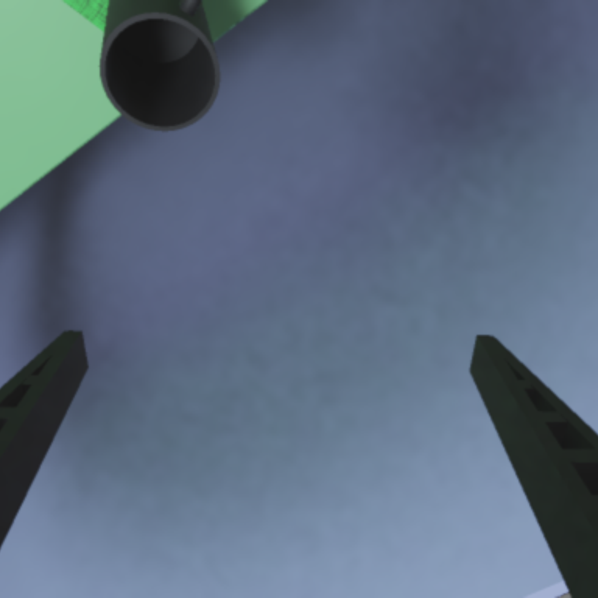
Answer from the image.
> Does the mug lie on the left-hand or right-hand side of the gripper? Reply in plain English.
Compared with the jaws, the mug is off to the left.
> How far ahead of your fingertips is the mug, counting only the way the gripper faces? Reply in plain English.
Along where the gripper points, the separation between its tips and the mug is 35.3cm.
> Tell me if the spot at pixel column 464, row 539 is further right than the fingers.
Yes
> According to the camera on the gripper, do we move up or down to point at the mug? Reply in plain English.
In the wrist camera frame, the gripper points at the mug by going up.
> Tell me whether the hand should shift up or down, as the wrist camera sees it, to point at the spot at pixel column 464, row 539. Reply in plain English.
From the wrist cam's viewpoint, getting the tool on the spot at pixel column 464, row 539 means going down.
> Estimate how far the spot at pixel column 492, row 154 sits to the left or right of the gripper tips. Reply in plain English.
Laterally, the spot at pixel column 492, row 154 lies away from the gripper tips by 17.3cm right.
